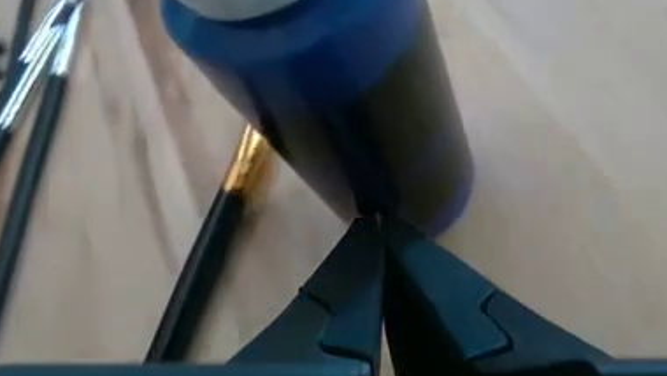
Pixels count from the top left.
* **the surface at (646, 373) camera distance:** 36 millimetres
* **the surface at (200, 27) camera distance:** 68 millimetres
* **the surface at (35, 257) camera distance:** 163 millimetres
